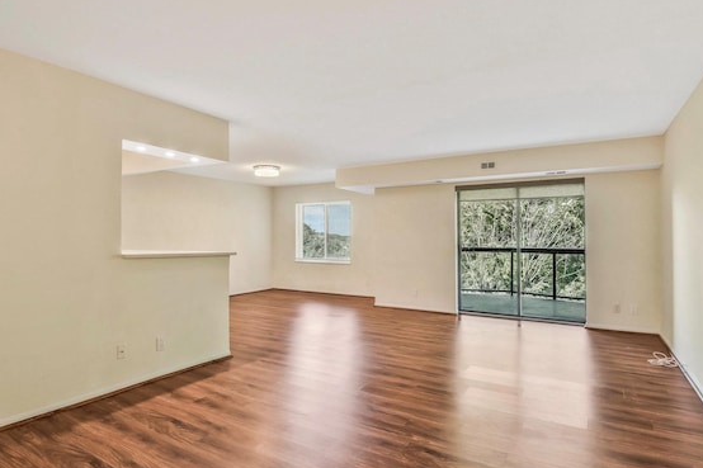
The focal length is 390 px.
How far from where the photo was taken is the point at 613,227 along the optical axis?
5284 mm

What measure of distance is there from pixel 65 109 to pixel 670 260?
5878 millimetres

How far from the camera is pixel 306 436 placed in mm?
2392

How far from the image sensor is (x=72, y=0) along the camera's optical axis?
1966 mm

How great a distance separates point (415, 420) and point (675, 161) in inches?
145

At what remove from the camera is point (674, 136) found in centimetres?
405

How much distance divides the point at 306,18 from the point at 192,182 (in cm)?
602

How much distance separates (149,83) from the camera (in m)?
3.02

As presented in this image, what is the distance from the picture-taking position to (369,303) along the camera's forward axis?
24.3 ft

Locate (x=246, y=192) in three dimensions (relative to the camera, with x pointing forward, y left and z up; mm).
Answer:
(8702, 2337, 930)

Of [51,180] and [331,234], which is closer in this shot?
[51,180]

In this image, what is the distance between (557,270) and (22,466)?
6.30 meters

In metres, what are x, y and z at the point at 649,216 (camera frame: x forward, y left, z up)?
(5.10, -3.81, 0.23)

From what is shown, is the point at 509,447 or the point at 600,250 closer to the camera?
the point at 509,447

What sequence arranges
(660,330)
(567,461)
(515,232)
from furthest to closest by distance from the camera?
(515,232) → (660,330) → (567,461)

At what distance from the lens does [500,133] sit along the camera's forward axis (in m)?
4.51

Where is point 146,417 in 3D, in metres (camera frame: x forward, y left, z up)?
(2.63, 1.39, -1.25)

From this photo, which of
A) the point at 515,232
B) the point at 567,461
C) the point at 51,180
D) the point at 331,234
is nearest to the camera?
the point at 567,461

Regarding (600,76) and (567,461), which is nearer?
(567,461)

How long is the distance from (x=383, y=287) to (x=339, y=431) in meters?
4.71

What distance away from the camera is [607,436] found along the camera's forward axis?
243 centimetres

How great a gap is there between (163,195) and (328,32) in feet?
18.4

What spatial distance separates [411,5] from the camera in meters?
2.02
